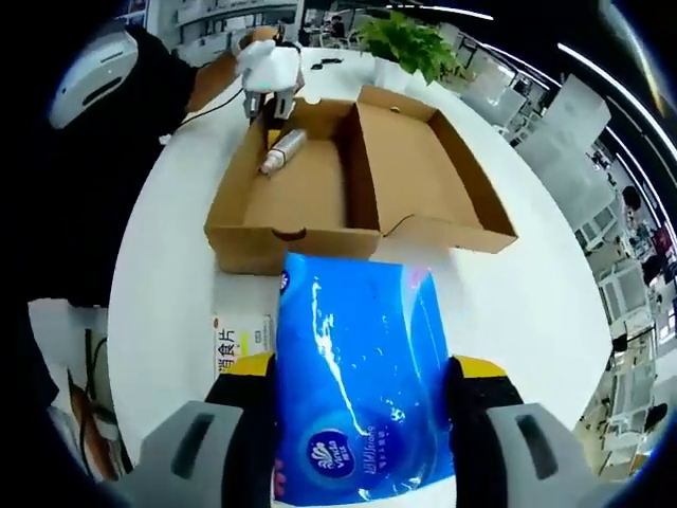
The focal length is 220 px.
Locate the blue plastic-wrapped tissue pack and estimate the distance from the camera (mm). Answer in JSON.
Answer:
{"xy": [360, 381], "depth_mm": 78}

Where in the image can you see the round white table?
[550,286]

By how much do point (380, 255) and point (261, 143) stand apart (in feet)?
0.857

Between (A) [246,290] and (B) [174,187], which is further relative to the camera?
(B) [174,187]

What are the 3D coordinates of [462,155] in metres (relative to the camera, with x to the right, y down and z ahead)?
(0.169, -0.161, 0.293)

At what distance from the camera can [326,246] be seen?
0.198 m

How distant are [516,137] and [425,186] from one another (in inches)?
123.68

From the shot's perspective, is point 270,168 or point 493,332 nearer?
point 493,332

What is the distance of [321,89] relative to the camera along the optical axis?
0.552 meters

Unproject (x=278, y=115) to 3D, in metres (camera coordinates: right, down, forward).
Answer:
(-0.123, -0.231, 0.295)

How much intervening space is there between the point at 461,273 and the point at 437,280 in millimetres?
49

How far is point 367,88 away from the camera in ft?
1.009

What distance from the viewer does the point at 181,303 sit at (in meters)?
0.201

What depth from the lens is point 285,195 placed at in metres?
0.306

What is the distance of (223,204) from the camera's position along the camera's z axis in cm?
18.9

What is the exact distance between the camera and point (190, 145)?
0.333 metres

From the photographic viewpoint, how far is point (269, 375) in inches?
3.27

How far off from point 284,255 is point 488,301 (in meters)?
0.287

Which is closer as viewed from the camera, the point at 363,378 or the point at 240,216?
the point at 363,378

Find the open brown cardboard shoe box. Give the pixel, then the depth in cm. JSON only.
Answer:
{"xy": [317, 201], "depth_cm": 31.2}
